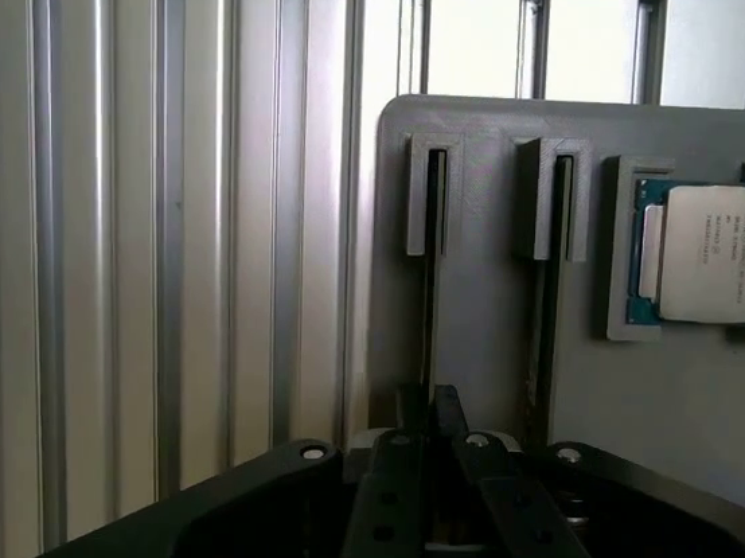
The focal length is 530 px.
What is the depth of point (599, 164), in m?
0.168
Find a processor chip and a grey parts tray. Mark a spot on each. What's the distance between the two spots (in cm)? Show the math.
Processor chip: pixel (714, 246), depth ≈ 15.8 cm
Grey parts tray: pixel (709, 405), depth ≈ 17.6 cm
Difference across the image ≈ 5.4 cm
Depth difference = 17.6 - 15.8 = 1.8 cm
Distance = √(difference across the image² + depth difference²) = √(5.4² + 1.8²) = 5.7 cm
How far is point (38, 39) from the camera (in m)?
0.174
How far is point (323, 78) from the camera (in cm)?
17.6
